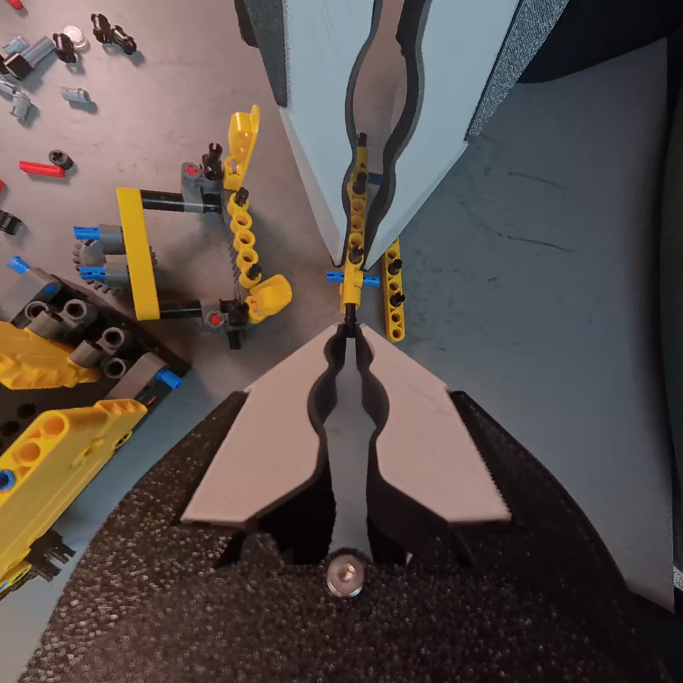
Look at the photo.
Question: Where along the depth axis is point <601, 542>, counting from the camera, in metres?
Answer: 0.056 metres.

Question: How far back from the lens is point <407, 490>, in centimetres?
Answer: 6.7 centimetres.

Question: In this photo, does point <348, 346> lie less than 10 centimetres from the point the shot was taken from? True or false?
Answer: False.

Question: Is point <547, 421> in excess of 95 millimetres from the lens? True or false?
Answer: True.

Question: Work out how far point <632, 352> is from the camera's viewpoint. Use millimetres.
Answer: 189 millimetres.

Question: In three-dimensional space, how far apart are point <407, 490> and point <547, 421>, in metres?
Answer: 0.150 metres.

